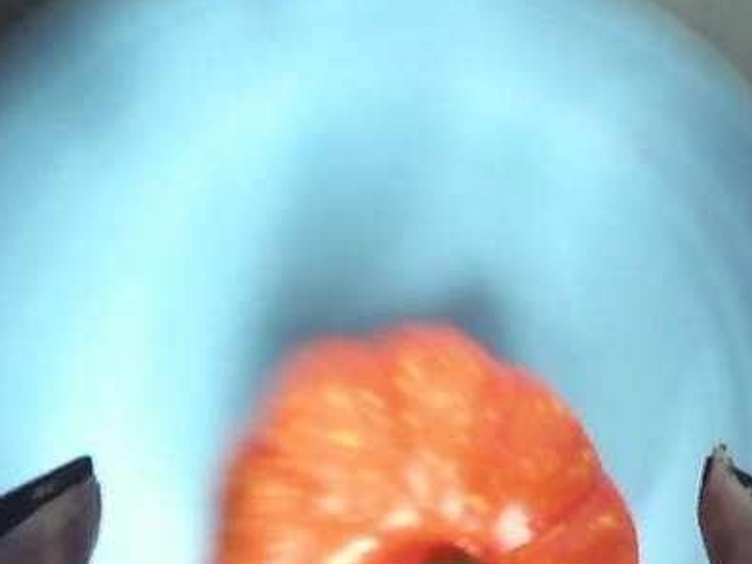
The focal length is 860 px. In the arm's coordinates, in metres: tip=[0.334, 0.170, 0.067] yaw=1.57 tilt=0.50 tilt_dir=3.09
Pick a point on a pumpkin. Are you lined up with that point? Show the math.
Pumpkin: at (417, 526)
Where the gripper would land: (402, 479)
Error right in the picture: about 0.003 m
Error up in the picture: about -0.007 m
Picture right, in the arm's axes = (cos(yaw), sin(yaw)) = (cos(1.57), sin(1.57)) = (0.001, 1.000)
Picture up, in the arm's axes = (-sin(yaw), cos(yaw)) = (-1.000, 0.001)
Move = error right * picture right + error up * picture up = 0.003 * (0.001, 1.000) + (-0.007) * (-1.000, 0.001) = (0.007, 0.003) m
Goal = tip + move = (0.334, 0.170) + (0.007, 0.003) = (0.341, 0.173) m
Distance to move = sqrt(0.007^2 + 0.003^2) = 0.008 m
Lined up (within 0.02 m)? 0.008 < 0.02, so yes
